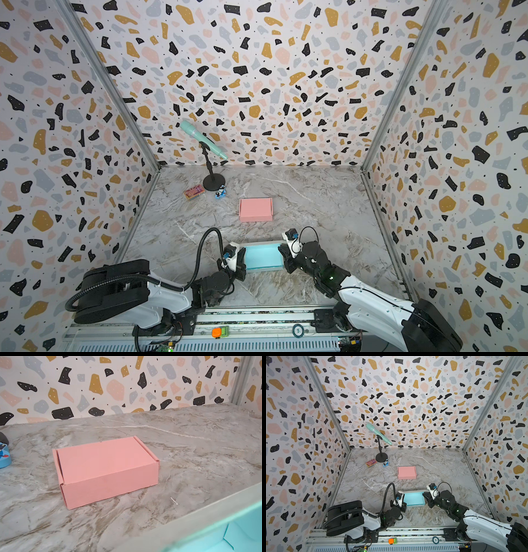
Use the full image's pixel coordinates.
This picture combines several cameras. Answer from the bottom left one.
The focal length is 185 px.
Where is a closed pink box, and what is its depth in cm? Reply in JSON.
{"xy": [105, 468], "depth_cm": 27.9}
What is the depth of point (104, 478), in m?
0.269
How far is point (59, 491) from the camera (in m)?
0.299
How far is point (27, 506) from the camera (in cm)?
27.1
